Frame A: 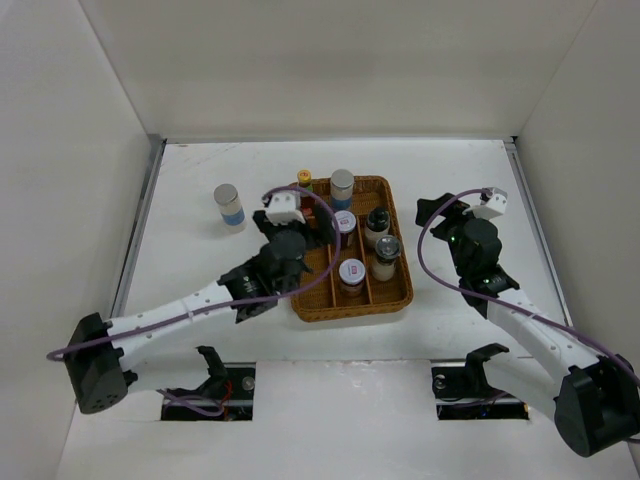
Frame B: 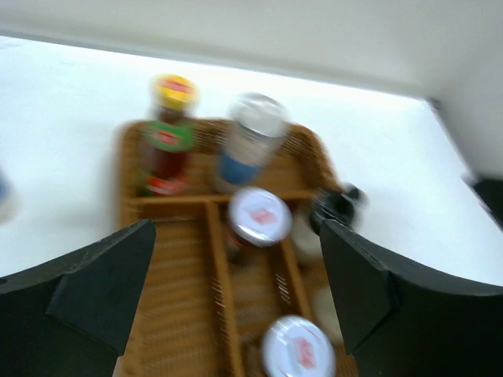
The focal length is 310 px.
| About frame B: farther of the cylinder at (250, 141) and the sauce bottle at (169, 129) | cylinder |
